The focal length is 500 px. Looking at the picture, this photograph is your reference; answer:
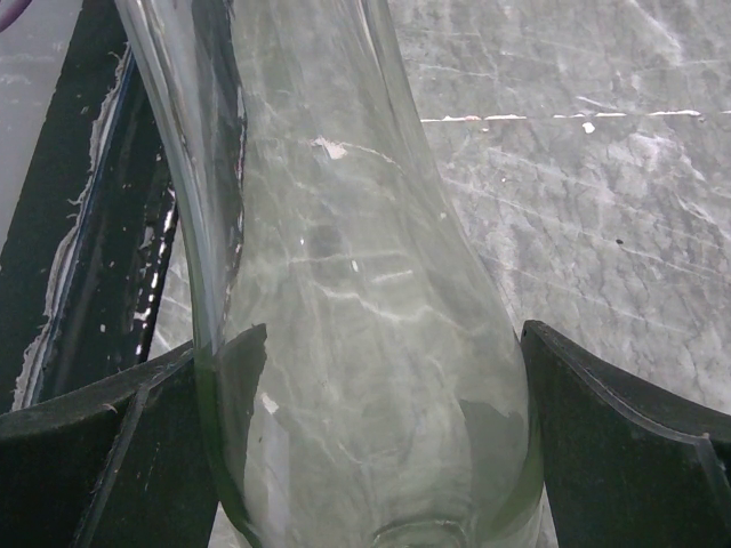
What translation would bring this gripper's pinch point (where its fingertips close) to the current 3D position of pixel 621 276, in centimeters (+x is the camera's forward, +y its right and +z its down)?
(10.4, 13.0, -1.6)

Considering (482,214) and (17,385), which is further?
(17,385)

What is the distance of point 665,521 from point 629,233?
0.745ft

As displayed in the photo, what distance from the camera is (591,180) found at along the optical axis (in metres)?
0.274

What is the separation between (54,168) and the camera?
0.359 m

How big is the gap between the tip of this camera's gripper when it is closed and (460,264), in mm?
134

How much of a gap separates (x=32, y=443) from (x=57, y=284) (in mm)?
302

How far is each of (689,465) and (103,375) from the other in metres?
0.314

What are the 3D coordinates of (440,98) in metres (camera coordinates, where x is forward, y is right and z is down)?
(0.313, 0.048, -0.112)

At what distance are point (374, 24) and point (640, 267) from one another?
239mm

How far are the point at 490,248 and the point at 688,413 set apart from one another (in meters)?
0.204

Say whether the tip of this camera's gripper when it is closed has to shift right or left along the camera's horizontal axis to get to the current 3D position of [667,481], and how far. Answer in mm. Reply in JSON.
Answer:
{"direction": "right", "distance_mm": 35}

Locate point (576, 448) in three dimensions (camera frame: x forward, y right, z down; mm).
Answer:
(100, 44, 37)

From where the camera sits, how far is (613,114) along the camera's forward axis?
0.927 feet

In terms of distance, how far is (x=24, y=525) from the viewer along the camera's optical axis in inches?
2.65

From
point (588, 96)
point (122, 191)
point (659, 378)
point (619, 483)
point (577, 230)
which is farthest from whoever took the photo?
point (122, 191)

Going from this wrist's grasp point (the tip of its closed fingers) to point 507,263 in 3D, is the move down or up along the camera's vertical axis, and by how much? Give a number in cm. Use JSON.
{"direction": "up", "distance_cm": 2.4}

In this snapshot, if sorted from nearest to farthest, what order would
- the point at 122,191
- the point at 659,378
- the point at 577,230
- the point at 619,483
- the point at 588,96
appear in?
the point at 619,483, the point at 659,378, the point at 577,230, the point at 588,96, the point at 122,191

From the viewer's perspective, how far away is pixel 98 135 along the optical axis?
1.182 ft

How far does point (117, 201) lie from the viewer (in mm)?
341

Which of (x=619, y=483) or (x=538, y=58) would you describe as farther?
(x=538, y=58)

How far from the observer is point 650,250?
0.833 ft

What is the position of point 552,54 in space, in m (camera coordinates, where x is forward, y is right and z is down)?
(0.305, 0.119, -0.140)

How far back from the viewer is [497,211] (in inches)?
11.04

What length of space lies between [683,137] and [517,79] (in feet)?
0.340

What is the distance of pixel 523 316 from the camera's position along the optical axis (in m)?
0.259
